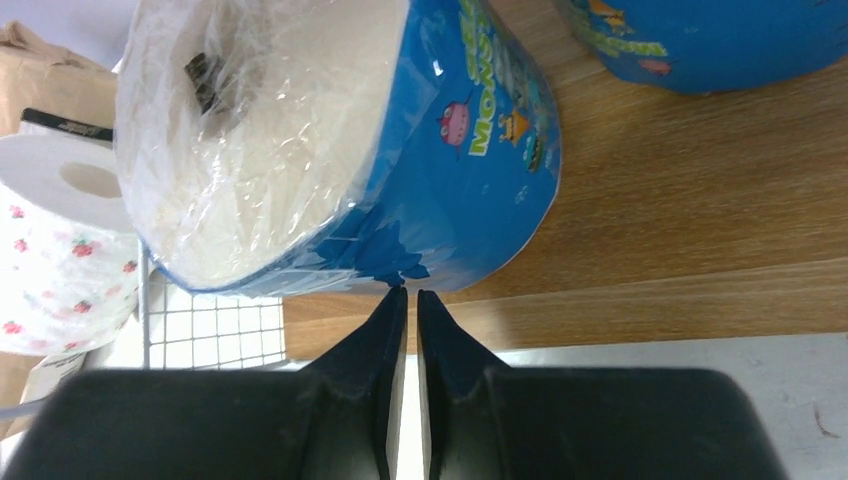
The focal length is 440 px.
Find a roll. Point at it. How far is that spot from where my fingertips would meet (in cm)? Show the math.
Where the fingertips would meet: pixel (412, 292), depth ≈ 14.9 cm
Roll: pixel (69, 244), depth ≈ 25.7 cm
Forward = object depth - fingertip depth = 25.7 - 14.9 = 10.8 cm
Right of the fingertips ≈ -20.8 cm
Down from the fingertips ≈ -1.5 cm
Straight-line distance = √(forward² + right² + down²) = √(10.8² + (-20.8)² + (-1.5)²) = 23.5 cm
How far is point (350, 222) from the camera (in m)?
0.086
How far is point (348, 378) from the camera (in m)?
0.071
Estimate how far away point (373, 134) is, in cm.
8.0
